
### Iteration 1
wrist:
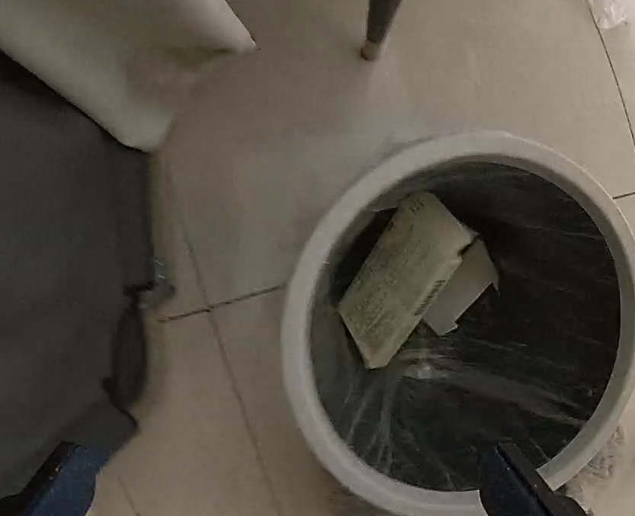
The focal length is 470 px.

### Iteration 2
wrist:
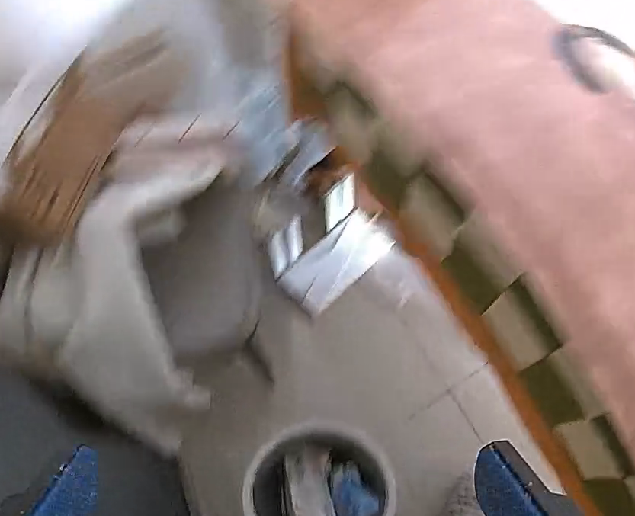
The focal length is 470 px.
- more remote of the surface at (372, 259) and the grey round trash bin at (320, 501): surface at (372, 259)
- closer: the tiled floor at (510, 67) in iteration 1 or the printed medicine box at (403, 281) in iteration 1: printed medicine box
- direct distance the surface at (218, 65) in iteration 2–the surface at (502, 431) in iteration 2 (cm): 98
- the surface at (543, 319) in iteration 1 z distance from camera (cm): 36
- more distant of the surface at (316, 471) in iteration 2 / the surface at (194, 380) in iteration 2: surface at (194, 380) in iteration 2
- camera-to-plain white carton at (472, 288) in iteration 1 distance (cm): 42
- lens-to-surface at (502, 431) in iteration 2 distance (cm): 94
